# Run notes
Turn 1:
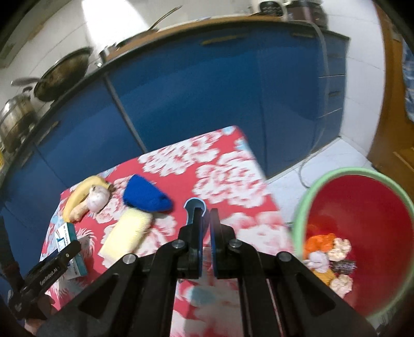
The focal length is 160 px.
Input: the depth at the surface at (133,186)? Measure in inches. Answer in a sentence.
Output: I'd say 8.2 inches.
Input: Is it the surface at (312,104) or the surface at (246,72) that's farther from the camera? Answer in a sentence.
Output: I'd go with the surface at (312,104).
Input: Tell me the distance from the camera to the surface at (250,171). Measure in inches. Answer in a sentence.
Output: I'd say 8.7 inches.
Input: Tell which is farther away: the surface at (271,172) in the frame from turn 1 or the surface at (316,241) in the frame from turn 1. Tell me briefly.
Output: Farther: the surface at (271,172) in the frame from turn 1
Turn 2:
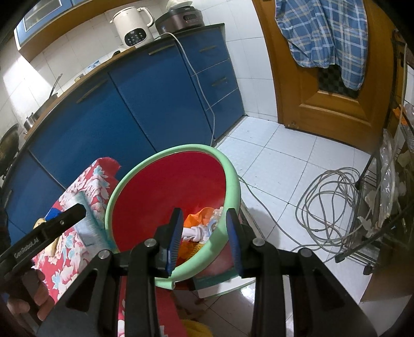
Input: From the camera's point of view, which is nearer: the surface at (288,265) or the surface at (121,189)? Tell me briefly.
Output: The surface at (288,265), it seems.
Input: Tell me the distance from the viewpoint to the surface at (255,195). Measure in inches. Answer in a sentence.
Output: It's roughly 30.3 inches from the lens.
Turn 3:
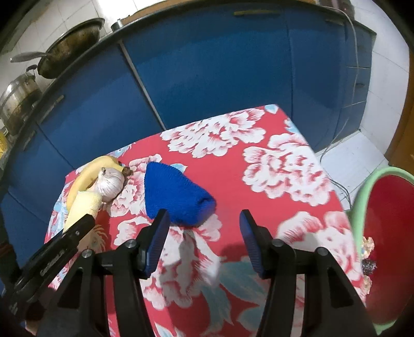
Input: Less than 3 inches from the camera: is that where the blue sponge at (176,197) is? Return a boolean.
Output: False
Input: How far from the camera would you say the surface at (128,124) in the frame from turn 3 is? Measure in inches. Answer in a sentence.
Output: The depth is 16.3 inches.
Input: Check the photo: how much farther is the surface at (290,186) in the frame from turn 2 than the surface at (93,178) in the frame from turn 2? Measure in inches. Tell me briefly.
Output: Just about 15.5 inches.
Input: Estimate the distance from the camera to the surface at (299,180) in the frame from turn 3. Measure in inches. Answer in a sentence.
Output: It's 5.9 inches away.
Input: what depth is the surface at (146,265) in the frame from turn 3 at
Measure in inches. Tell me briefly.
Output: 2.7 inches or so.
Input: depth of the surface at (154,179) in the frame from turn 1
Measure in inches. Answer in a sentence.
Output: Its depth is about 10.7 inches.
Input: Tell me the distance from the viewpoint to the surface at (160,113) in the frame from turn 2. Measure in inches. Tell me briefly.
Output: Maybe 28.6 inches.
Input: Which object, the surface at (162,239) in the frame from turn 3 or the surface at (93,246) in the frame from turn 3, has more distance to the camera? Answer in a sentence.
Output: The more distant is the surface at (93,246) in the frame from turn 3.
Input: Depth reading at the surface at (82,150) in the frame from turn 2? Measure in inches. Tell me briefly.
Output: Looks like 20.4 inches.
